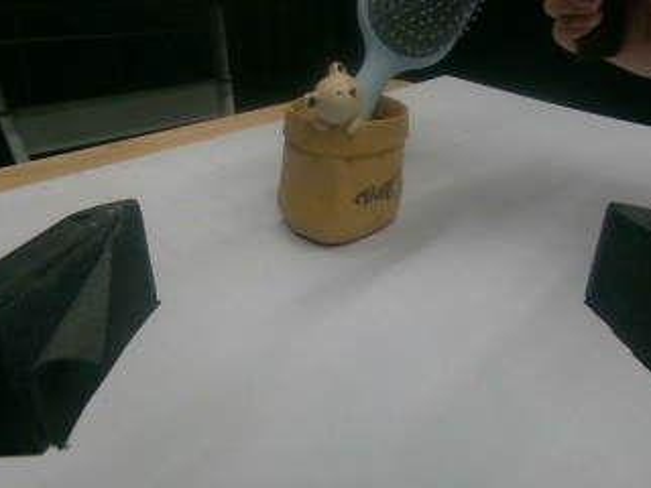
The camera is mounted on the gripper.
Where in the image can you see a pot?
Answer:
(342, 173)
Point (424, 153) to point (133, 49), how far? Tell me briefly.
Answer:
distance from point (424, 153) to point (133, 49) is roughly 61 inches
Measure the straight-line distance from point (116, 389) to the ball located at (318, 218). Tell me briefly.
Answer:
No ball in view, so I can't say.
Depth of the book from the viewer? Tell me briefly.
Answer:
I can't spot any book.
